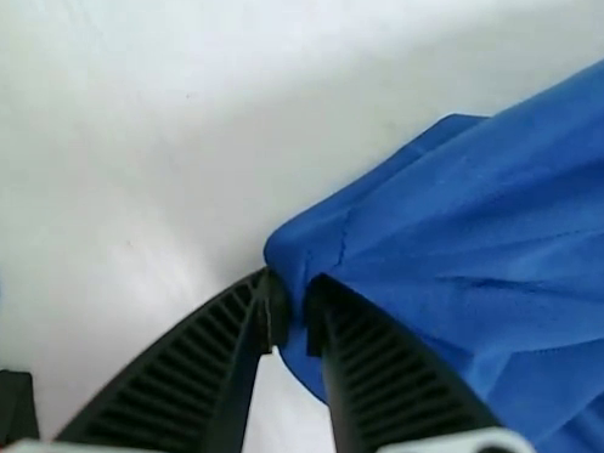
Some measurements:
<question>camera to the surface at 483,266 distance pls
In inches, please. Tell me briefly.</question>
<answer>Estimated at 6.0 inches.</answer>
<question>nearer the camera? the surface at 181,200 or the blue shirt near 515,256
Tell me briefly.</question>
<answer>Closer: the blue shirt near 515,256</answer>
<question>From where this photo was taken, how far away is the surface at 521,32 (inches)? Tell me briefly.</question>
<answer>Approximately 6.0 inches.</answer>
